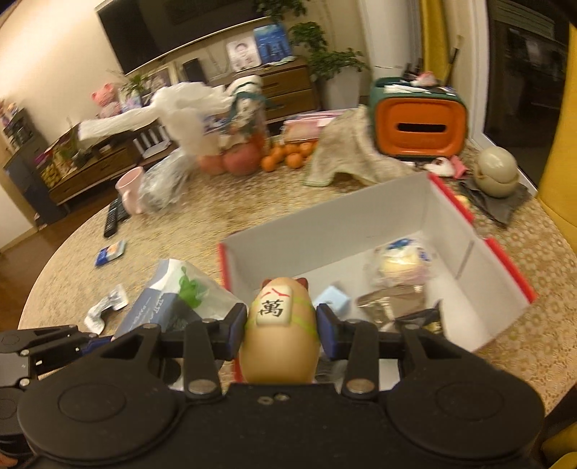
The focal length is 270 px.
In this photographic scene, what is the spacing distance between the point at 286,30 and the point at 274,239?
1.778 meters

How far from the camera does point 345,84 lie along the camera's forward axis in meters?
1.401

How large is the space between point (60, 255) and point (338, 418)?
94.1 cm

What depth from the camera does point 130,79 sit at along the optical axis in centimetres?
143.4

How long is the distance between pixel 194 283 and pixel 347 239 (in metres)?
0.237

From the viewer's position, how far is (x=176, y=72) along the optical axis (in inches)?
60.89

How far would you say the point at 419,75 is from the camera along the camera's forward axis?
41.3 centimetres

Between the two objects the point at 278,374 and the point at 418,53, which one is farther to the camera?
the point at 418,53

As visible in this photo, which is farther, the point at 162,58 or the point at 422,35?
the point at 162,58

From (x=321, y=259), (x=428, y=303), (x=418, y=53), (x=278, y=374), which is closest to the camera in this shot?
(x=278, y=374)

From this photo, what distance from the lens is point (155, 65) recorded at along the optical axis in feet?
4.856

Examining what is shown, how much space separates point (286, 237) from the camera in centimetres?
32.5

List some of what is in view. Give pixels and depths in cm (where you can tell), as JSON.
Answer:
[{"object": "wrapped bun", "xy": [400, 263], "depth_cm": 29.7}, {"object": "red-and-white box", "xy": [324, 230], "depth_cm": 33.1}, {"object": "table", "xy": [152, 230], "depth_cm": 55.6}, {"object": "egg-shaped figurine", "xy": [280, 335], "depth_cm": 11.5}, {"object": "small blue box", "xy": [333, 297]}]

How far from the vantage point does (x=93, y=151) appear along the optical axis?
160.3cm

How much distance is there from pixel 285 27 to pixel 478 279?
187.7 cm

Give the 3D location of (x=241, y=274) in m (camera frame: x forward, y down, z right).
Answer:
(0.343, 0.037, -0.055)

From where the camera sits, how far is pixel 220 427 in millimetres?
43

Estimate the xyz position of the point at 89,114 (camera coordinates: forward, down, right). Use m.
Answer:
(1.648, -1.128, -1.670)
